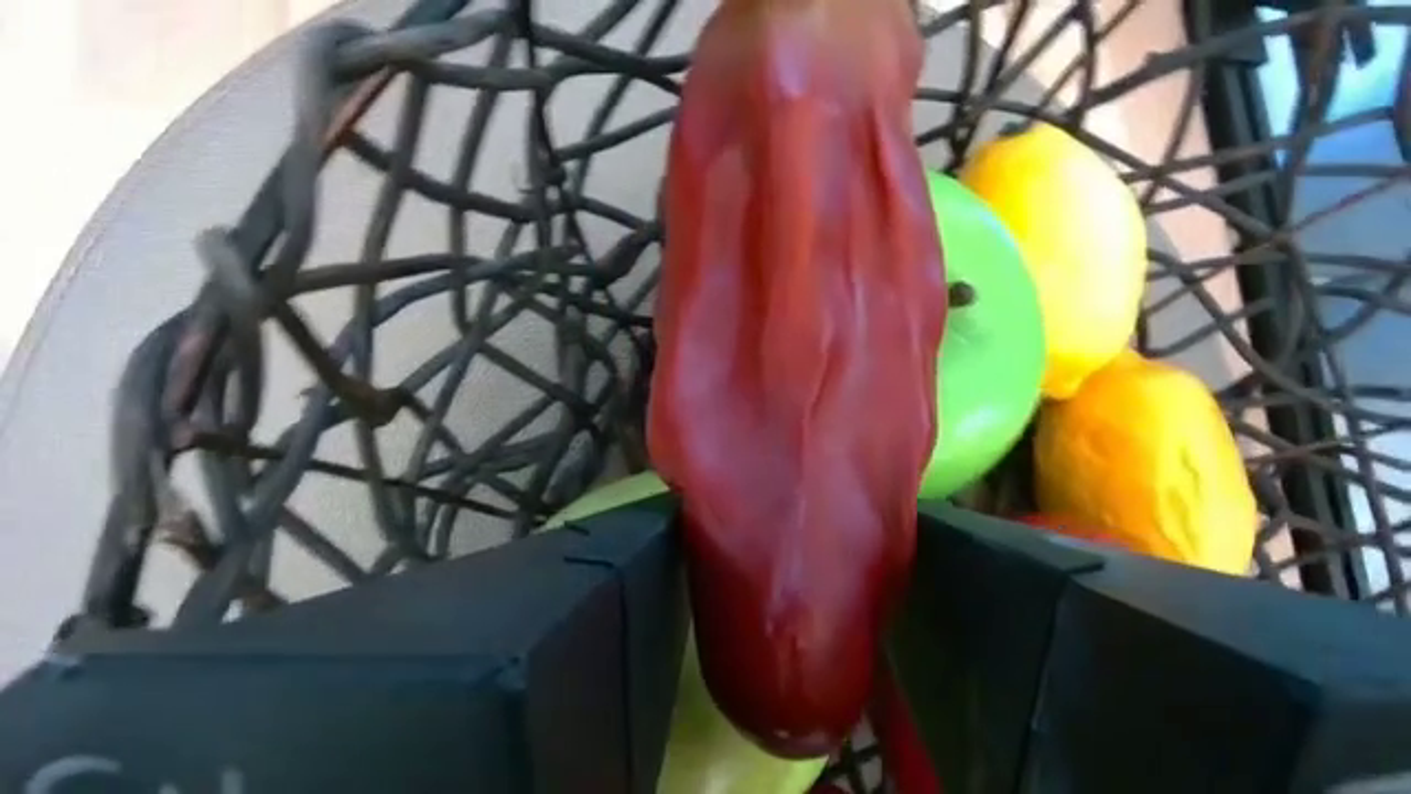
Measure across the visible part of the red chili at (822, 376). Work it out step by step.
Physical size ~ 3.6 cm
Edge pixels: (656, 365), (936, 384)
Apparent size = sqrt((936 - 656)**2 + (384 - 365)**2) = 281 px
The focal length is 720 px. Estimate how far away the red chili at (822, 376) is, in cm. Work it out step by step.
Distance = focal length * physical size / apparent size = 720 * 3.6 / 281 = 9.2 cm
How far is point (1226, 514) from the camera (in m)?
0.18
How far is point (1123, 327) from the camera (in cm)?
18.4
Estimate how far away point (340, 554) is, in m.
0.17
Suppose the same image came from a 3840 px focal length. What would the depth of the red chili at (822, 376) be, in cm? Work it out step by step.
Distance = focal length * physical size / apparent size = 3840 * 3.6 / 281 = 49.2 cm
